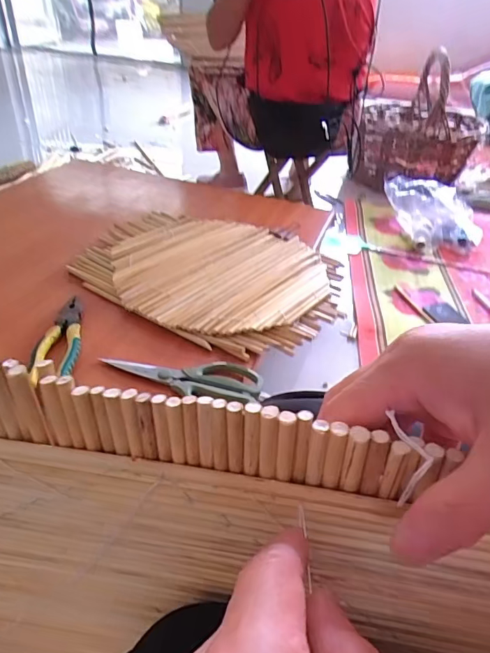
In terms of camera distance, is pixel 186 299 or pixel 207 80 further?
pixel 207 80

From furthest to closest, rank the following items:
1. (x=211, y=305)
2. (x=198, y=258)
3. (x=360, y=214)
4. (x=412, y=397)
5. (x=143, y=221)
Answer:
(x=360, y=214), (x=143, y=221), (x=198, y=258), (x=211, y=305), (x=412, y=397)

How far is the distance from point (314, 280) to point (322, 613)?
610 mm

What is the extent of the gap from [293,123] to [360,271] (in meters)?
0.413

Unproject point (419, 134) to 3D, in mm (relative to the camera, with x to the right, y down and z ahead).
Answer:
(577, -634, 1479)

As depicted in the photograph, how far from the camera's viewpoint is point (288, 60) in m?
1.063

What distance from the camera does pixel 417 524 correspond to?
0.154 meters

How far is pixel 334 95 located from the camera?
46.14 inches

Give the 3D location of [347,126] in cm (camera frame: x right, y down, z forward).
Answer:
(26.8, -52.1, 116.3)

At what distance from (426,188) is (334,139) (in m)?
0.304

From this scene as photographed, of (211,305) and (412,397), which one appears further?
(211,305)

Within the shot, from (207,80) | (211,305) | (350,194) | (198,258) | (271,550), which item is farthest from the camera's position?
(350,194)

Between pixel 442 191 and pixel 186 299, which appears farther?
pixel 442 191

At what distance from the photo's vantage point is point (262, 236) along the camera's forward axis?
32.40 inches

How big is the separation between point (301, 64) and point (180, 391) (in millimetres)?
904

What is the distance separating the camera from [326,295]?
2.301 ft

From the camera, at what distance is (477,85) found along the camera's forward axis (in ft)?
6.915

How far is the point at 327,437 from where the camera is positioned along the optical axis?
17.4cm

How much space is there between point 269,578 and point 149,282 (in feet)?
1.902

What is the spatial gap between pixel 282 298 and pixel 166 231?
268 mm

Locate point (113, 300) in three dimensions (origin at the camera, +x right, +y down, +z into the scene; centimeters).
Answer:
(-19.6, -3.9, 66.4)

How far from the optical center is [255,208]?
98.9cm

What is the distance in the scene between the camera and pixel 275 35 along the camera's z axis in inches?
39.13
